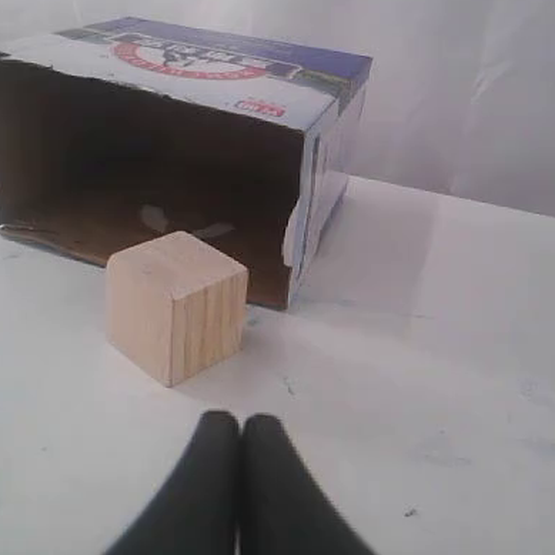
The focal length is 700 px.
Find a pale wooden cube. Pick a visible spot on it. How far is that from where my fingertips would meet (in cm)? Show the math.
Where the fingertips would meet: pixel (237, 467), depth ≈ 12.0 cm
Pale wooden cube: pixel (176, 304), depth ≈ 37.9 cm
Ahead = object depth - fingertip depth = 37.9 - 12.0 = 25.9 cm
Right of the fingertips ≈ -3.4 cm
Down from the fingertips ≈ -1.9 cm
Total distance = √(ahead² + right² + down²) = √(25.9² + (-3.4)² + (-1.9)²) = 26.2 cm
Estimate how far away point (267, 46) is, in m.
0.607
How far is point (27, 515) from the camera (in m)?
0.321
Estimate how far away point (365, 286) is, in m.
0.531
